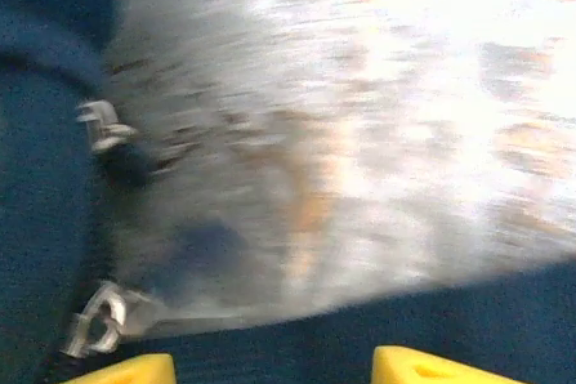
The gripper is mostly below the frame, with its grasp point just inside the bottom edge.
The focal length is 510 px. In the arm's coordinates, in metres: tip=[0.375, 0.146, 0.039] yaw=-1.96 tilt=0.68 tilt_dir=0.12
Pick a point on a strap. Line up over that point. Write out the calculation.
Strap: at (433, 320)
Spot straight below the gripper: (308, 352)
Error right in the picture ~ 0.027 m
Error up in the picture ~ 0.008 m
Picture right, in the arm's axes = (cos(yaw), sin(yaw)) = (cos(-1.96), sin(-1.96)) = (-0.379, -0.925)
Picture up, in the arm's axes = (-sin(yaw), cos(yaw)) = (0.925, -0.379)
Move = error right * picture right + error up * picture up = 0.027 * (-0.379, -0.925) + 0.008 * (0.925, -0.379) = (-0.003, -0.028) m
Target = tip + move = (0.375, 0.146) + (-0.003, -0.028) = (0.372, 0.118) m
Distance to move = sqrt((-0.003)**2 + (-0.028)**2) = 0.028 m
Lined up before moving (within 0.02 m)? 0.028 >= 0.02, so no
